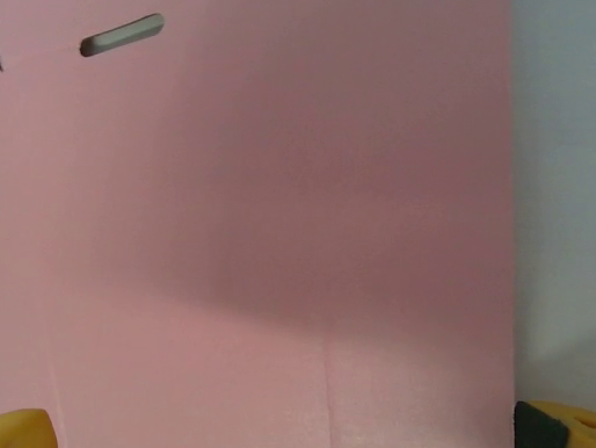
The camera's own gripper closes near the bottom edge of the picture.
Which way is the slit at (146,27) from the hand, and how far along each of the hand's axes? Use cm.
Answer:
Go 3.4 centimetres to the left, 7.5 centimetres up and 5.6 centimetres forward.
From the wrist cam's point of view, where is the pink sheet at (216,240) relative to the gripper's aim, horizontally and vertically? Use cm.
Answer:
Slide 1.7 centimetres to the left and 2.7 centimetres up.
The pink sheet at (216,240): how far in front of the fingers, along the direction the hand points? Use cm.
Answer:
The pink sheet at (216,240) is 3.5 centimetres ahead.
